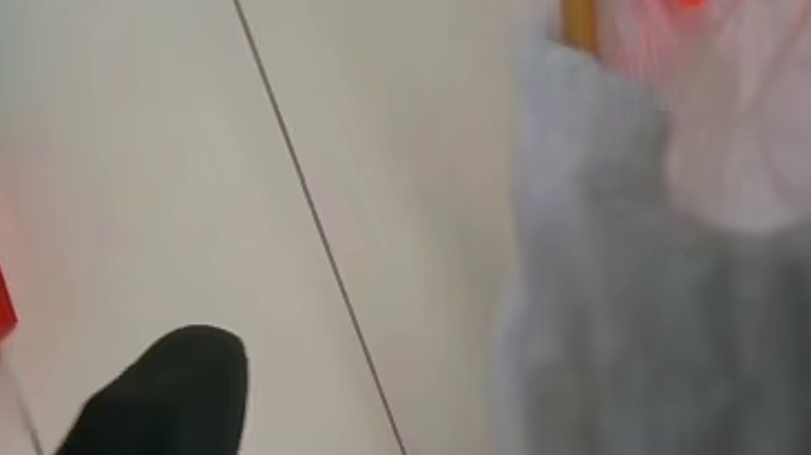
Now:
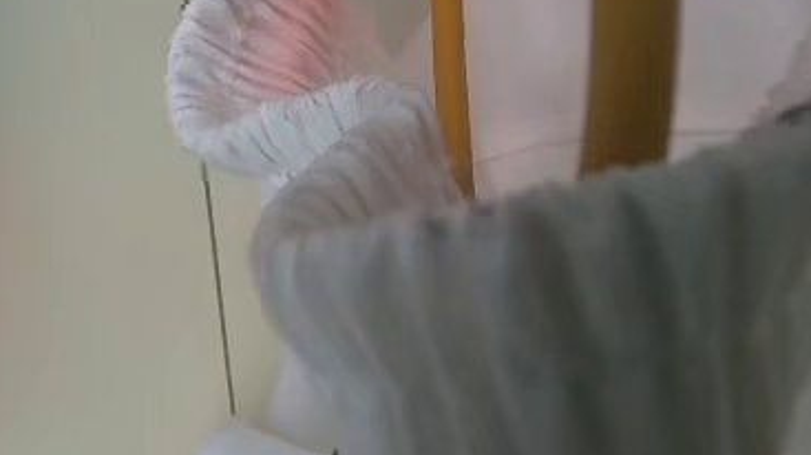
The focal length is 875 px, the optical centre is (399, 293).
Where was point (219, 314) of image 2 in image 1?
[329, 234]
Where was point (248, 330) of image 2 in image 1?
[362, 241]
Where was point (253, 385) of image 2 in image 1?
[378, 287]
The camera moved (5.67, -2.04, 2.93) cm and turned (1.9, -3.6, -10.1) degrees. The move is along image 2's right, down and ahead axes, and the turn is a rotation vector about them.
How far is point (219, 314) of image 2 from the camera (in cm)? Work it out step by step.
In image 1: (329, 234)
Lens distortion: small
Corrected for the turn = (329, 234) rotated by (-1.9, 3.6, 10.1) degrees = (393, 257)
Parallax in x = 393 - 219 = 174 px
Pixels from centre = 393 - 399 = -6 px
Depth = (focal length * move right - pixels from centre * move ahead) / parallax = (875 * 5.67 - (-6) * 2.93) / 174 = (4961.25 - (-17.58)) / 174 = 4978.83 / 174 = 28.6 cm
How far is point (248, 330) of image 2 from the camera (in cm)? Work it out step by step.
In image 1: (362, 241)
Lens distortion: small
Corrected for the turn = (362, 241) rotated by (-1.9, 3.6, 10.1) degrees = (424, 269)
Parallax in x = 424 - 248 = 176 px
Pixels from centre = 424 - 399 = 25 px
Depth = (focal length * move right - pixels from centre * move ahead) / parallax = (875 * 5.67 - 25 * 2.93) / 176 = (4961.25 - 73.25) / 176 = 4888 / 176 = 27.8 cm
